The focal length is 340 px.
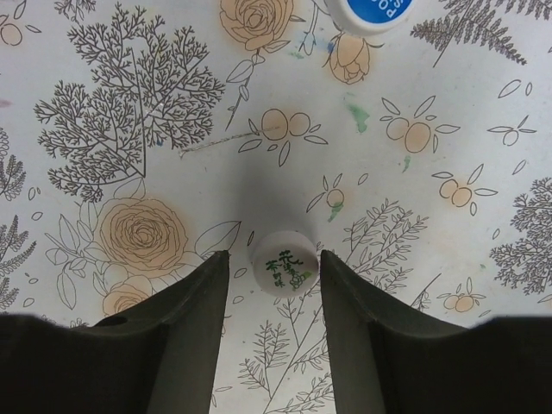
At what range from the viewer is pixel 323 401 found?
19.7cm

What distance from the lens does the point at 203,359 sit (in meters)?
0.10

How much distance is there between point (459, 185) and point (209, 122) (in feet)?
0.37

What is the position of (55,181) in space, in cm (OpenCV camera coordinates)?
(-9.4, -1.2, 14.3)

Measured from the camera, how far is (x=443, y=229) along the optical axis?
160 millimetres

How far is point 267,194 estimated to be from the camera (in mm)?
149

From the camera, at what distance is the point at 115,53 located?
126mm

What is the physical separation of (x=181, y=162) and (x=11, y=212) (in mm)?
79

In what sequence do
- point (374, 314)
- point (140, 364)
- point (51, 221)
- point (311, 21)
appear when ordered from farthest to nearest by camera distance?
point (51, 221)
point (311, 21)
point (374, 314)
point (140, 364)

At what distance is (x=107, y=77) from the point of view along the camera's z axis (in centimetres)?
12.9

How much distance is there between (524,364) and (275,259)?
0.385 feet

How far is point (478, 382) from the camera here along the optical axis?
37mm

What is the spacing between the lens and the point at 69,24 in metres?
0.12

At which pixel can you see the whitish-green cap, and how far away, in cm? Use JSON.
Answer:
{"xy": [284, 263], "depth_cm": 14.7}

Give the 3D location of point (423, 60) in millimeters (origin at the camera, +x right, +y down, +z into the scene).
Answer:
(58, -59, 132)

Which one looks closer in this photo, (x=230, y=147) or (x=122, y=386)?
(x=122, y=386)

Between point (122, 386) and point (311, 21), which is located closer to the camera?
point (122, 386)

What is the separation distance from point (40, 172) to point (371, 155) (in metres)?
0.14
